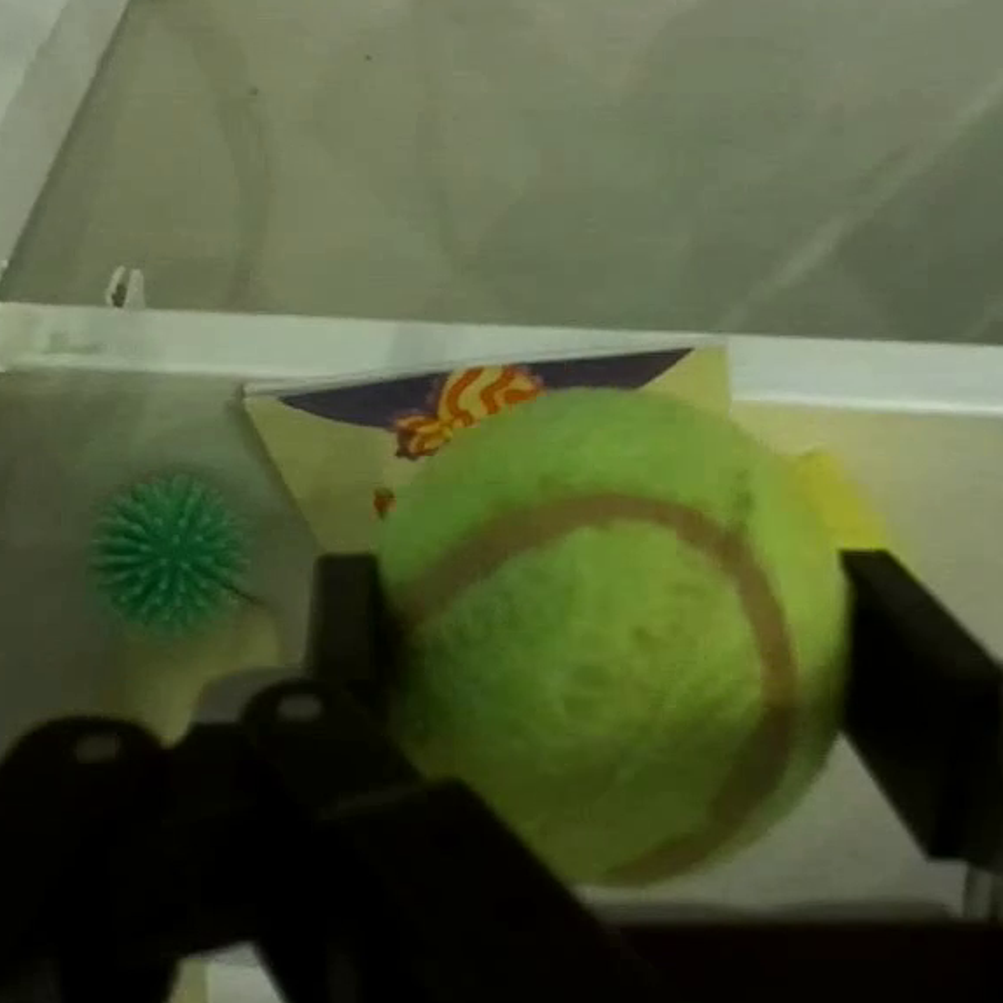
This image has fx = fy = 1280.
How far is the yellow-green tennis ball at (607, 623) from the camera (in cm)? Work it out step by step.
Physical span ≈ 5.3 cm
Opposite edges: (403, 634), (848, 611)
Span in pixels = √((848 − 403)² + (634 − 611)²) = 446 px
Depth = focal length × physical span ÷ span in pixels = 1280 × 5.3 ÷ 446 = 15.2 cm
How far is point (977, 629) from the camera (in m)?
0.312
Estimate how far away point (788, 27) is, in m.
0.492
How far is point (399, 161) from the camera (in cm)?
56.7
